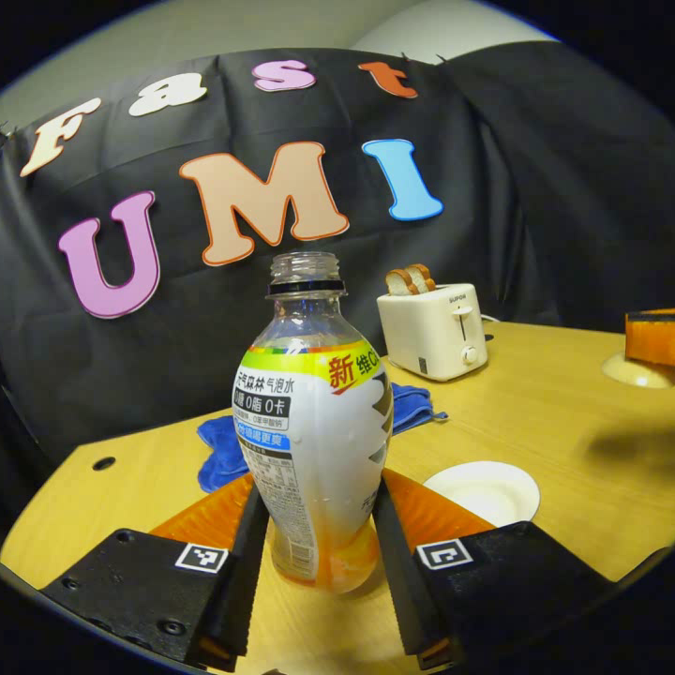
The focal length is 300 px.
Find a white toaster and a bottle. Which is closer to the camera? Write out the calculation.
White toaster: at (433, 329), depth ≈ 47.2 cm
Bottle: at (312, 395), depth ≈ 8.5 cm
Depths: 8.5 < 47.2
Closer: bottle
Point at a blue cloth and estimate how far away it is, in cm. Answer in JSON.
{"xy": [408, 399], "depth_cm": 37.8}
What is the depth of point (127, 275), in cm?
56.0
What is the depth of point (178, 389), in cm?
62.6
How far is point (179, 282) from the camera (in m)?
0.60
